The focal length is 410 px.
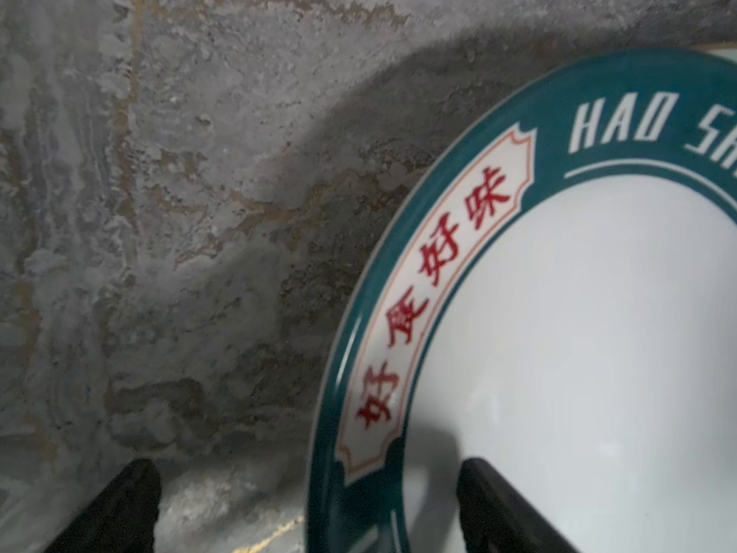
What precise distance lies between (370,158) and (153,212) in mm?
62

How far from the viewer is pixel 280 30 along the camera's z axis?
0.357ft

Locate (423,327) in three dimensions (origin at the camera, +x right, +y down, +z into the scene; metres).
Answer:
(0.012, 0.010, 0.096)

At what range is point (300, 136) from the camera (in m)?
0.113

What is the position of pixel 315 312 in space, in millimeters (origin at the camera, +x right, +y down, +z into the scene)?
(-16, 9, 118)

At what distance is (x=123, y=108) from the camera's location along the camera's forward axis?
99mm

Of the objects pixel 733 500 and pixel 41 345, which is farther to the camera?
pixel 733 500

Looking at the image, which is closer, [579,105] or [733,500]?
[579,105]

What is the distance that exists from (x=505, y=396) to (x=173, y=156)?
0.354 ft

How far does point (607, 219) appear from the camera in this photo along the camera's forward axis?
0.118 m

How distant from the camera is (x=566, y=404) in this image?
12.5 cm

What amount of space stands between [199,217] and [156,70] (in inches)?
1.49

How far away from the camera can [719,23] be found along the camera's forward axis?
14.9cm

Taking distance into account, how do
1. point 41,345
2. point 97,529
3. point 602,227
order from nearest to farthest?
point 97,529 < point 41,345 < point 602,227

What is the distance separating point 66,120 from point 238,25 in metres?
0.051

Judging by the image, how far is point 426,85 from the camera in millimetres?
122

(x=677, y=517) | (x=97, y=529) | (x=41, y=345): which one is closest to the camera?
(x=97, y=529)

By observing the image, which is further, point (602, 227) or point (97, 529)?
point (602, 227)

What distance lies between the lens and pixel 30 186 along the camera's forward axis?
0.094m

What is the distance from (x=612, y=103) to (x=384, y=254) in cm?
6.6

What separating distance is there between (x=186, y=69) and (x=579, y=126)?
0.326 ft

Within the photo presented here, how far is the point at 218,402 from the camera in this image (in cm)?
11.2

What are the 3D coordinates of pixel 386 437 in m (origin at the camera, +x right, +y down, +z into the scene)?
(0.003, 0.033, 0.094)
